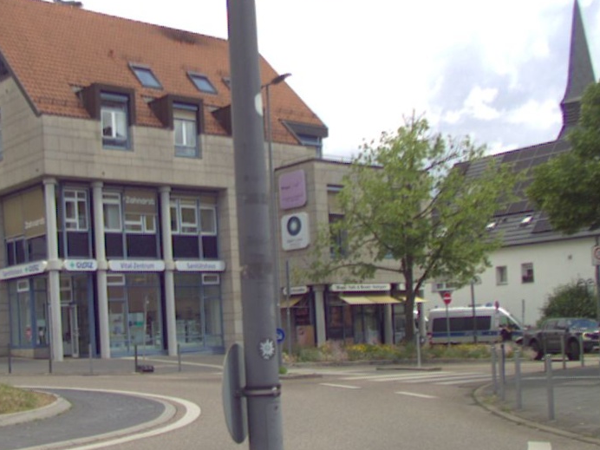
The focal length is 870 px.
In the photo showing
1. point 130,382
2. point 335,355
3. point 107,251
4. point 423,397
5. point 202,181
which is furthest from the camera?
point 202,181

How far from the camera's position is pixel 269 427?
12559mm

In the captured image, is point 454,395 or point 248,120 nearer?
point 248,120

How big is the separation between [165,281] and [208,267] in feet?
8.11

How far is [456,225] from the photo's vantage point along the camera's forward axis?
3725 cm

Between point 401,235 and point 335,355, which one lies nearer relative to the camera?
point 335,355

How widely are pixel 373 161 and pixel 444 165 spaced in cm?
304

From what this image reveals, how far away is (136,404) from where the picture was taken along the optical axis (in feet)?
53.4

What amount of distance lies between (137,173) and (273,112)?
107 feet

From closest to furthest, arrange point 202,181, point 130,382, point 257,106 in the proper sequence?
point 257,106 < point 130,382 < point 202,181

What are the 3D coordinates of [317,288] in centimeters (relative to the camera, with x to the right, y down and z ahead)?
(70, 278, 3991)

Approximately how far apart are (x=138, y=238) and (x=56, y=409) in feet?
73.7

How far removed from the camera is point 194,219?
41289 millimetres

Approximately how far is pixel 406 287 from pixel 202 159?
12331 millimetres

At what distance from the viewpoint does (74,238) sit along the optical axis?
1338 inches

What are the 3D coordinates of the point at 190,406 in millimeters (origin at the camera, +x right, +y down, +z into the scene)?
(-2022, 3280, 15918)

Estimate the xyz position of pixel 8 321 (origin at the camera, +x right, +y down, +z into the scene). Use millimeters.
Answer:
(-12449, 3911, 35469)

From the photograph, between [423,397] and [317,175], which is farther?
[317,175]

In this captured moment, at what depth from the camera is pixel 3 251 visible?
35.7 meters

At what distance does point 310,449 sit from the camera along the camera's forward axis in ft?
33.3

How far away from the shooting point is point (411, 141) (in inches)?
1414

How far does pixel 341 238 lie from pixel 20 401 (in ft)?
93.0

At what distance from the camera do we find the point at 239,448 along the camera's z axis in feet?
33.3
